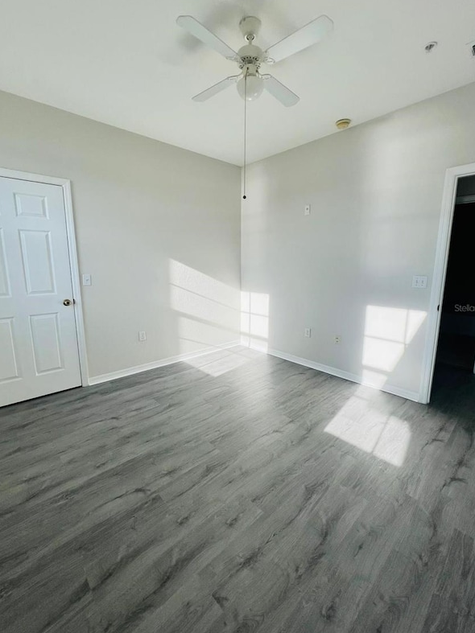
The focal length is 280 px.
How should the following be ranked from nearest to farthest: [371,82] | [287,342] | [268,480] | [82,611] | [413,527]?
1. [82,611]
2. [413,527]
3. [268,480]
4. [371,82]
5. [287,342]

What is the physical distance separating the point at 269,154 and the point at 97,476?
4092 mm

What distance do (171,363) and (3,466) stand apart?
82.3 inches

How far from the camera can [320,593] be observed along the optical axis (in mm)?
1251

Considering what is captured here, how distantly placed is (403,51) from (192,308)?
3.31 meters

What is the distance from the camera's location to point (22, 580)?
1301mm

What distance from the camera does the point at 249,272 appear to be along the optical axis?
14.5 feet

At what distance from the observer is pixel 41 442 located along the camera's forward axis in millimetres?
2234

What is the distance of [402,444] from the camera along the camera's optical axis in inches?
87.3

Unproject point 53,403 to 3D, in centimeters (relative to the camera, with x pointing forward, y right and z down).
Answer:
(282, -185, 87)

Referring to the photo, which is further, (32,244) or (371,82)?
(32,244)

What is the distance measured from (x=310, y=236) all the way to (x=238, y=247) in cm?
130

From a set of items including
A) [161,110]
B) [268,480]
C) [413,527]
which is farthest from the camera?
[161,110]

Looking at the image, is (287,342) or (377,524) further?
(287,342)

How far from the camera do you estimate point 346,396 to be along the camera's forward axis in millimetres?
2983

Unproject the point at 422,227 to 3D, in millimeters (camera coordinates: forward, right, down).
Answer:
(2625, 1773, -863)

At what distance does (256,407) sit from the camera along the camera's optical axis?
2767 mm

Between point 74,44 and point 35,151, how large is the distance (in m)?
1.12

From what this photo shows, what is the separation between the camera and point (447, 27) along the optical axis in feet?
5.52

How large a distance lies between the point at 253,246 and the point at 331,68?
95.1 inches

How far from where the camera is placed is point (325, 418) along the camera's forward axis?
258cm

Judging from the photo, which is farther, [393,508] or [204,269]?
[204,269]

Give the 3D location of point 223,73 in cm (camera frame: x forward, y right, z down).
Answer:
(211, -11, -191)
